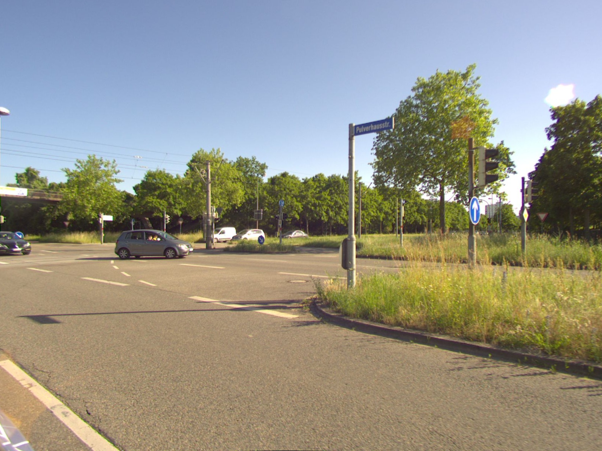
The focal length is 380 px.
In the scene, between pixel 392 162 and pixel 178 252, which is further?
pixel 392 162

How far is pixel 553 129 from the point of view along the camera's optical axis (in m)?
32.7

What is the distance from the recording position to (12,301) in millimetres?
7996

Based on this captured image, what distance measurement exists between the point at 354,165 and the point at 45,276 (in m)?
11.9

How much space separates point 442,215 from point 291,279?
69.4 feet

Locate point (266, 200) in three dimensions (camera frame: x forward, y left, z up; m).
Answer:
(60.62, 5.62, 3.93)

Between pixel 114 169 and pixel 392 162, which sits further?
pixel 114 169

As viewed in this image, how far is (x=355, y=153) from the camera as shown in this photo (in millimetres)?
7258

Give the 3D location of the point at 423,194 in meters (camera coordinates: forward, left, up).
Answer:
(33.68, -10.88, 2.66)

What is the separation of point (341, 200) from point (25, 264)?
6194 cm

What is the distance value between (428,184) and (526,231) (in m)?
10.3

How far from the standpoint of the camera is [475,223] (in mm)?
8296

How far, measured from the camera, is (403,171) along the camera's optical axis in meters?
27.7

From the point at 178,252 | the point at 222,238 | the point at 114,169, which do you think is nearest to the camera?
the point at 178,252

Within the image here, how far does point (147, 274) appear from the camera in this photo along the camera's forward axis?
13.3m

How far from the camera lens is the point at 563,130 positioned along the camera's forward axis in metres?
30.8

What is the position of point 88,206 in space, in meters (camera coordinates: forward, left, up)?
(43.59, 25.19, 2.20)

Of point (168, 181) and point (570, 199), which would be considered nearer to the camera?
point (570, 199)

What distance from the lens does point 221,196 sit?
49346 mm

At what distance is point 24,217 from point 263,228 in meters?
47.0

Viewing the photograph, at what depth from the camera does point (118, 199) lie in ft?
153

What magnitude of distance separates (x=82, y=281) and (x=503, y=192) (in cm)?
2520

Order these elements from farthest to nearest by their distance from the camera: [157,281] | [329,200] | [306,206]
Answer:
[329,200] > [306,206] > [157,281]
